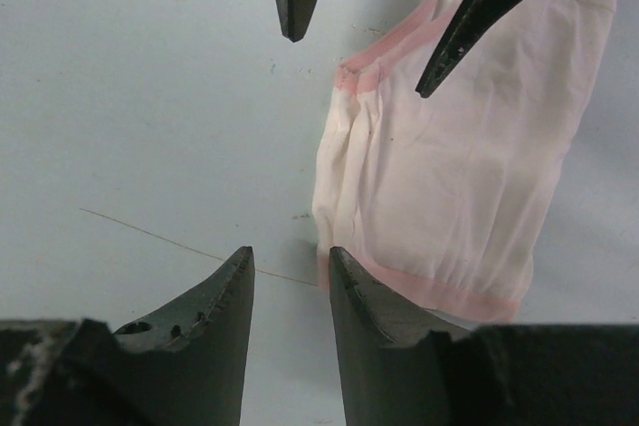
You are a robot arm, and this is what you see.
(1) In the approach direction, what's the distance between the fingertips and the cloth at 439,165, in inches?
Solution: 2.8 in
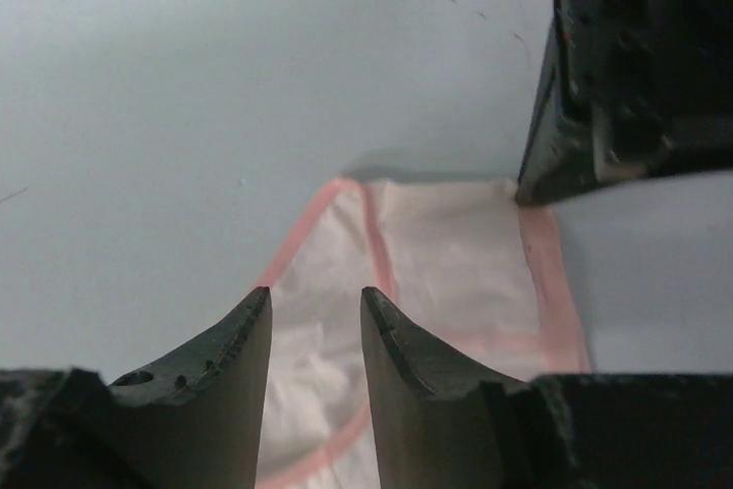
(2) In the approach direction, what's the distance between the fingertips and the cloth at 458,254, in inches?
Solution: 1.8 in
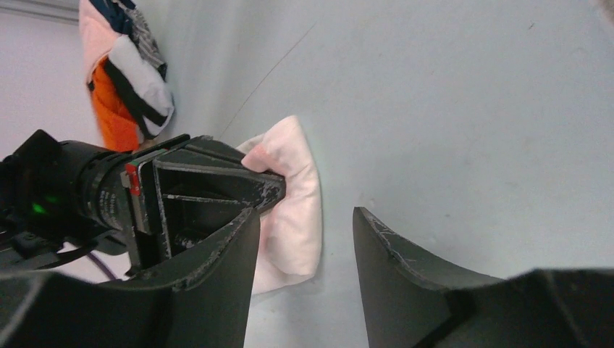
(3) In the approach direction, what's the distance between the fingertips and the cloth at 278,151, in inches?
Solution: 1.5 in
